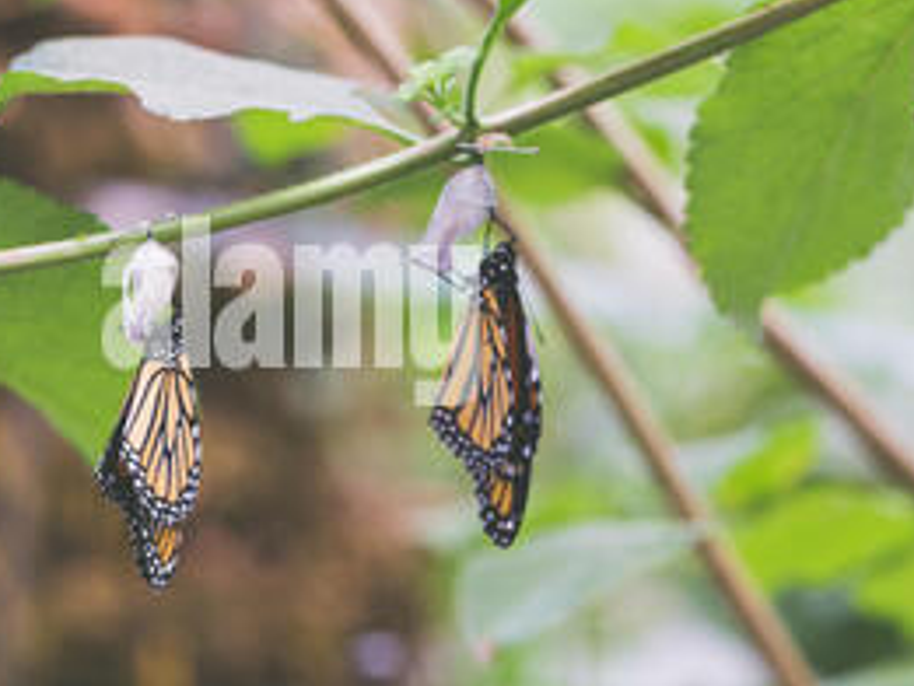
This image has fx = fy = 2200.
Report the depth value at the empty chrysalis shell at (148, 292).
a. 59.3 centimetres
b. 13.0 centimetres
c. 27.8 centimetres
c.
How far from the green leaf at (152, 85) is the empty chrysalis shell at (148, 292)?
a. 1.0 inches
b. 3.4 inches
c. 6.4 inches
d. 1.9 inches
a.
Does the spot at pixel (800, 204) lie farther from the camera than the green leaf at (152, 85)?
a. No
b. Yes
b.
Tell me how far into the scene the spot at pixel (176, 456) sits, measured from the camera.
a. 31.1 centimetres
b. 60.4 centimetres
a.
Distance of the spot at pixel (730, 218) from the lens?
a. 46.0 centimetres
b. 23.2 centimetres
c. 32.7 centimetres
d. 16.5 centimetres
c.
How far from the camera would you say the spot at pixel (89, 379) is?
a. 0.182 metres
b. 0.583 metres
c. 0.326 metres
c.
